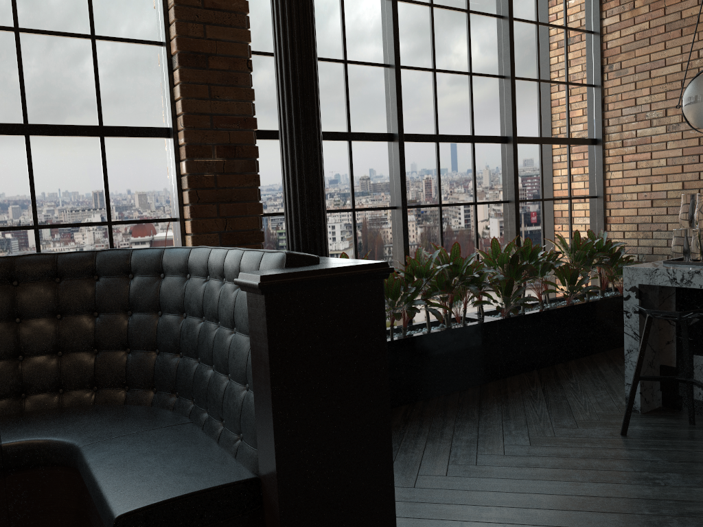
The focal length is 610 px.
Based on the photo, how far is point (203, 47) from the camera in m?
3.65

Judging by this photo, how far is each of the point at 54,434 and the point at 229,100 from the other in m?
2.20

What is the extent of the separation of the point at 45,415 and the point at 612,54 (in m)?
5.57

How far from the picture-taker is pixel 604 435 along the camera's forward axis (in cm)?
340

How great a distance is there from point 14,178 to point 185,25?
1.31 m

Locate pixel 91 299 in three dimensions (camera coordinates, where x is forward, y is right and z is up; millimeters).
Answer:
(2883, -1230, -171)

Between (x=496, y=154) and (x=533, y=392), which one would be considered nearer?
(x=533, y=392)

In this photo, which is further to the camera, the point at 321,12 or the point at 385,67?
the point at 385,67

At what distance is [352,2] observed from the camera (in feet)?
14.5

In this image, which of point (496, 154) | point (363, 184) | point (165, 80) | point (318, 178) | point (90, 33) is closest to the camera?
point (318, 178)

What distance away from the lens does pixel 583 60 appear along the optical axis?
19.1ft

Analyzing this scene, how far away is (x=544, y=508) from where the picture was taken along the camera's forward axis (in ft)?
8.62

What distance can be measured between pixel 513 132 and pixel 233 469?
4.12 metres

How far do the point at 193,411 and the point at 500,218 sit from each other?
140 inches

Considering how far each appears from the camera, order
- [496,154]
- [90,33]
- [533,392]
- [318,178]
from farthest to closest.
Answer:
[496,154] → [533,392] → [90,33] → [318,178]

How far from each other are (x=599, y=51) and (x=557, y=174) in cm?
130

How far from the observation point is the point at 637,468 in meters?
2.97

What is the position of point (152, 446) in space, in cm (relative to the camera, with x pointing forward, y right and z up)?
(222, -73, -67)

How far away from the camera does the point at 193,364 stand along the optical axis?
2587 millimetres

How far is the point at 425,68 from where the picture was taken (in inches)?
189

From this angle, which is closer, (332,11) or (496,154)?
(332,11)

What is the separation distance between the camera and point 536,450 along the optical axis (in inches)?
128

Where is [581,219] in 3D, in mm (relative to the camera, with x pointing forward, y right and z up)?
(5900, 2225, 429)
